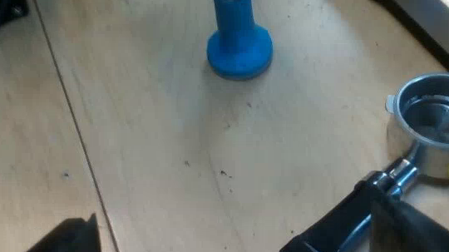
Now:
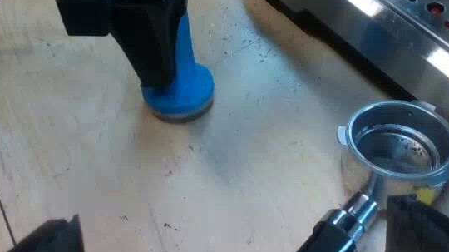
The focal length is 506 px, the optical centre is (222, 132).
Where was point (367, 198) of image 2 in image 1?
[408, 163]
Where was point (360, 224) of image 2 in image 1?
[398, 186]
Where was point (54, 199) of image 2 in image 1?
[127, 142]
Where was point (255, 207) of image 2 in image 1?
[303, 163]
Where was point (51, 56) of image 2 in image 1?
[128, 13]
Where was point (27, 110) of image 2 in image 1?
[106, 61]
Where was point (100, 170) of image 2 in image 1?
[167, 119]
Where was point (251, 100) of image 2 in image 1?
[308, 63]
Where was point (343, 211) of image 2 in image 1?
[384, 173]
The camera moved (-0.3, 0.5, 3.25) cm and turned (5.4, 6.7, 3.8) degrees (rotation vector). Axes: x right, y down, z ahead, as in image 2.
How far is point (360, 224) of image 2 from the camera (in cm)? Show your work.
In image 1: (398, 186)
Lens distortion: small
With the camera's turn undone = (398, 186) rotated by (-5.4, -6.7, -3.8) degrees = (340, 223)
Disparity in x = 340 - 360 = -20 px
Pixels from centre = 340 - 222 = 118 px
Depth = (focal length * move right - pixels from centre * move ahead) / disparity = (506 * (-0.3) - 118 * 3.25) / (-20) = (-151.8 - 383.5) / (-20) = -535.3 / (-20) = 26.8 cm
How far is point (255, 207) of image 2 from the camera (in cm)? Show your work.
In image 1: (303, 163)
Lens distortion: small
With the camera's turn undone = (303, 163) rotated by (-5.4, -6.7, -3.8) degrees = (247, 207)
Disparity in x = 247 - 255 = -8 px, too small to triangulate
Estimated depth ≈ 30.6 cm
